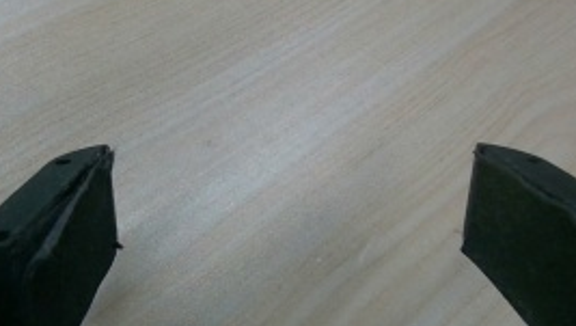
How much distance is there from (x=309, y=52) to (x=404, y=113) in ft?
0.116

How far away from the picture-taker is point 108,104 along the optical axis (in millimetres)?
129

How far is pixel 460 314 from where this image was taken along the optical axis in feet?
0.408

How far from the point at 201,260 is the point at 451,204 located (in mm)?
72

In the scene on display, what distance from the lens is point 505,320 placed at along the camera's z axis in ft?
0.414

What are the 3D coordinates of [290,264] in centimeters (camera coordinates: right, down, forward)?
(0.0, 2.6, 12.1)

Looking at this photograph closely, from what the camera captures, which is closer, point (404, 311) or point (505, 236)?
point (505, 236)

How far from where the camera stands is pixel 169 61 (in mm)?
139

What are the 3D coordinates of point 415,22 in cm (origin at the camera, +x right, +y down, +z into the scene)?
(4.5, -4.9, 16.5)

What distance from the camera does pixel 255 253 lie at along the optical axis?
0.120 metres

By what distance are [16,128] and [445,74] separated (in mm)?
132

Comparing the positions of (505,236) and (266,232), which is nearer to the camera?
(505,236)

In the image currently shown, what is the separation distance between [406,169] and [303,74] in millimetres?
42

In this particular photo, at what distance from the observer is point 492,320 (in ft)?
0.412

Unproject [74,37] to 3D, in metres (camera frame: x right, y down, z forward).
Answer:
(-0.065, -0.038, 0.136)

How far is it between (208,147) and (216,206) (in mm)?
17

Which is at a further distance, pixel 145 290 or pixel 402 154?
pixel 402 154

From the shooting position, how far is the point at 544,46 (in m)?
0.173

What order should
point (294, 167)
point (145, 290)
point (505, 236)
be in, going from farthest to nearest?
point (294, 167)
point (145, 290)
point (505, 236)

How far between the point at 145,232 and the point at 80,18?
0.073m

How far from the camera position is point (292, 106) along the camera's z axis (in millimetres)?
141

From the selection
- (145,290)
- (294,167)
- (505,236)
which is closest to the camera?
(505,236)

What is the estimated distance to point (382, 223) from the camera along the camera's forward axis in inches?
5.15
